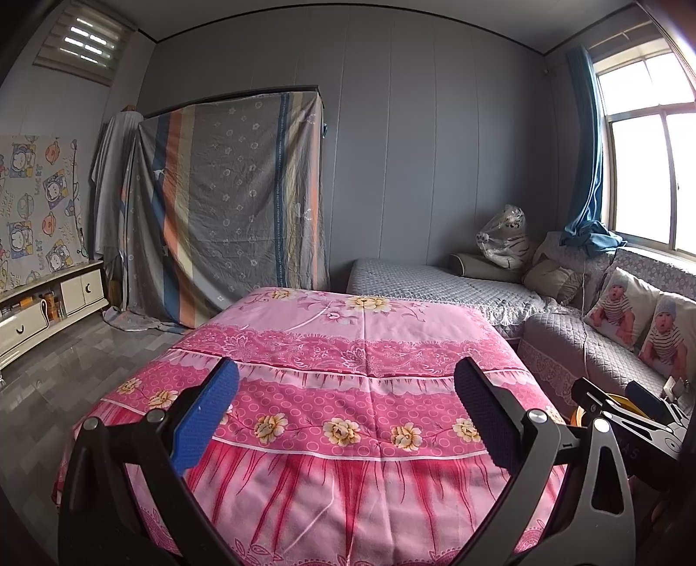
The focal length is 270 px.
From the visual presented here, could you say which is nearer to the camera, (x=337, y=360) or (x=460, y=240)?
(x=337, y=360)

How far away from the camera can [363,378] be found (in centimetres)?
42.8

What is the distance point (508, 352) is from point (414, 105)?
2.097 metres

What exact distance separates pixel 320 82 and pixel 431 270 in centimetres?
179.5

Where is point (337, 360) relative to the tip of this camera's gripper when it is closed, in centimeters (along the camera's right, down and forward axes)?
(-1.8, 10.8, 35.0)

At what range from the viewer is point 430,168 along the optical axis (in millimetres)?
1951

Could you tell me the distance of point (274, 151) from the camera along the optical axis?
57.01 inches

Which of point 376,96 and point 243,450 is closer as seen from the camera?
point 243,450

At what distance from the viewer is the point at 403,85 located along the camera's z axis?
1762 millimetres

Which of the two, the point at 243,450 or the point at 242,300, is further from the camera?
the point at 242,300

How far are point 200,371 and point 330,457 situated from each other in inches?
10.47

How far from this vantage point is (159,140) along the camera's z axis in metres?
1.394

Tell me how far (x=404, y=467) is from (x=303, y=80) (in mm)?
2475

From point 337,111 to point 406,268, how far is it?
1376 millimetres

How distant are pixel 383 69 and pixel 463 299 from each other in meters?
1.962

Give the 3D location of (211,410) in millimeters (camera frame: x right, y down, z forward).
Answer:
(-50, 46, 80)

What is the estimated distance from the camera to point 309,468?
0.771 ft

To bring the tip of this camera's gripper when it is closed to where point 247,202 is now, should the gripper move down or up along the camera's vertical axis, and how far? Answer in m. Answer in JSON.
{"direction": "up", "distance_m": 0.536}

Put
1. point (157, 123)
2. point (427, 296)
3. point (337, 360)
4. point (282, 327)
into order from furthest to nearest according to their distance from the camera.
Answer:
point (157, 123) > point (427, 296) > point (282, 327) > point (337, 360)

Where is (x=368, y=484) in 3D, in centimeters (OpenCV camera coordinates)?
(2.1, 20.8, 21.9)

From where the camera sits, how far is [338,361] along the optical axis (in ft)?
1.565

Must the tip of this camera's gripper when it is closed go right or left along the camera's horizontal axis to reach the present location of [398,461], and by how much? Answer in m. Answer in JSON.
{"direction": "right", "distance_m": 0.058}

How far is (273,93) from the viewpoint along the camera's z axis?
1349mm

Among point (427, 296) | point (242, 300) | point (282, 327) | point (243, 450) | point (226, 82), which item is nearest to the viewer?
point (243, 450)

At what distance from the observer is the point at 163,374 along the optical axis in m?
0.351

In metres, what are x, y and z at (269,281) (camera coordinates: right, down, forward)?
(-0.491, -0.008, 1.640)

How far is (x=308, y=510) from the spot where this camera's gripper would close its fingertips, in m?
0.190
